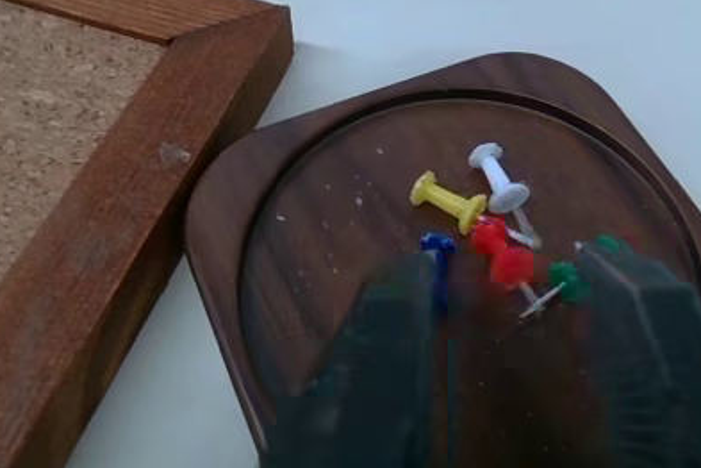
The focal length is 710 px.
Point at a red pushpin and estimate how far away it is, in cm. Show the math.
Position in the image: (512, 263)
Endpoints: (476, 227), (534, 292)
Size in pixels = √((534 - 476)² + (292 - 227)²) = 87 px
Actual size ≈ 1.5 cm
Depth = focal length × actual size / size in pixels = 710 × 1.5 / 87 = 12.2 cm
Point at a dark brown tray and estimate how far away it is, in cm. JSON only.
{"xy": [298, 209], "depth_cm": 12.8}
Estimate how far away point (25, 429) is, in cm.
9.9
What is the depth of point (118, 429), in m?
0.111
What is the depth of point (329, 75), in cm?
15.7
